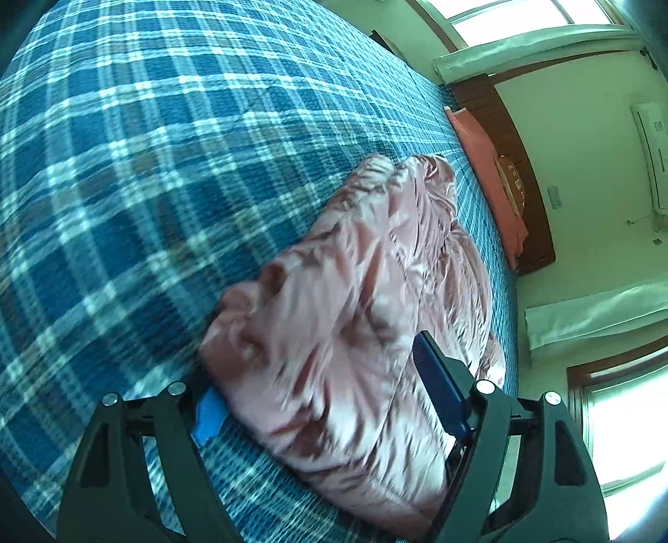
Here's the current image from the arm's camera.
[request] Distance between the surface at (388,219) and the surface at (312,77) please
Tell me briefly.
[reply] About 6.9 inches, straight-line.
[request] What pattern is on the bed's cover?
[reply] It has a blue and white plaid pattern.
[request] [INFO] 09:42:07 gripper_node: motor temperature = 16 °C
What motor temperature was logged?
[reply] 16 °C
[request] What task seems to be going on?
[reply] A gripper seems to be handling or folding a puffy garment on a bed.
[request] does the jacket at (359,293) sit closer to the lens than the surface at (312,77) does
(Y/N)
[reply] Y
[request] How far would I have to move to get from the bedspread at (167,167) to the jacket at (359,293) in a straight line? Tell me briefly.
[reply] Straight line: 4.4 inches.
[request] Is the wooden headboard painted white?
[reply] No, it's brown.
